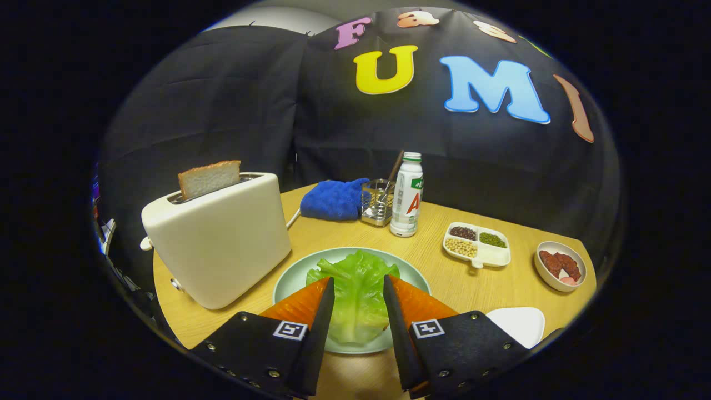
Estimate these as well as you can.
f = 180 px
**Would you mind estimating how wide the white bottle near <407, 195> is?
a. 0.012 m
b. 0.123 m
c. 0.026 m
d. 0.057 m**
d

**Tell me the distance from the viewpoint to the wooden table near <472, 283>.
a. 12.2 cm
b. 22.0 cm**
b

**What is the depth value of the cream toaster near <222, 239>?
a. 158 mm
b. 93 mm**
a

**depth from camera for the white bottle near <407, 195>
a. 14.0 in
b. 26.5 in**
a

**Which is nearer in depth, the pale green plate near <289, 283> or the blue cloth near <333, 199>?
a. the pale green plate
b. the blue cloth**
a

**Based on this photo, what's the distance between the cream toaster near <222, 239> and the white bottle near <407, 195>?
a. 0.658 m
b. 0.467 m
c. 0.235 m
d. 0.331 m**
d

